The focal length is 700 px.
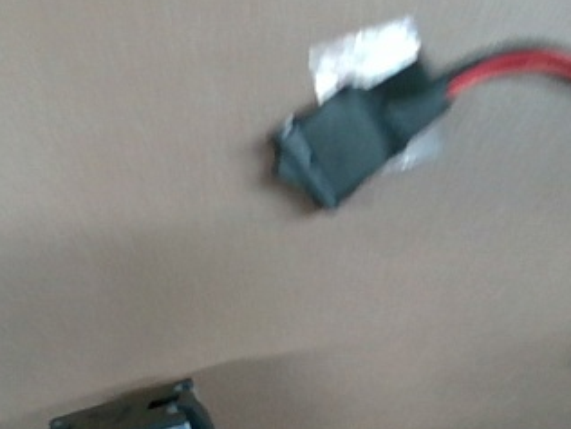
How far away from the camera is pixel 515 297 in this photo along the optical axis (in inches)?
6.66

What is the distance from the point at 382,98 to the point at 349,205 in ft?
0.083

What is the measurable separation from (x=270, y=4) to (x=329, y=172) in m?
0.041

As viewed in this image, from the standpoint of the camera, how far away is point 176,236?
0.161 m

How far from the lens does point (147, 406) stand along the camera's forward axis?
5.87 inches

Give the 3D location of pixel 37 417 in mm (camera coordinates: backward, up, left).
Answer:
(-160, -49, 60)

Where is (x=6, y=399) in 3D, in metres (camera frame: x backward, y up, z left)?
(-0.159, -0.044, 0.067)

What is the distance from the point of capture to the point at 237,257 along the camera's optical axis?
0.533 ft

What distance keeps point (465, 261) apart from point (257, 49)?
0.223 ft

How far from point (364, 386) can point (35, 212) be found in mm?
88

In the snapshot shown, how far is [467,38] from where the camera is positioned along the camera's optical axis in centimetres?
16.5

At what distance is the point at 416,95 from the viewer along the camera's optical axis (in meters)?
0.155

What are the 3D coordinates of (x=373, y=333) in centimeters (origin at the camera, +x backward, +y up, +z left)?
(-16.6, -2.8, -2.0)

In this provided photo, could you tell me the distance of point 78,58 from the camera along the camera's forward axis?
0.515 ft

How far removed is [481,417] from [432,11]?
94 millimetres

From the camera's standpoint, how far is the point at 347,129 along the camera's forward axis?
0.151 meters

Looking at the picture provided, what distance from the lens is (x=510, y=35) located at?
0.166 metres

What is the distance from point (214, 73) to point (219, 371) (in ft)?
0.226
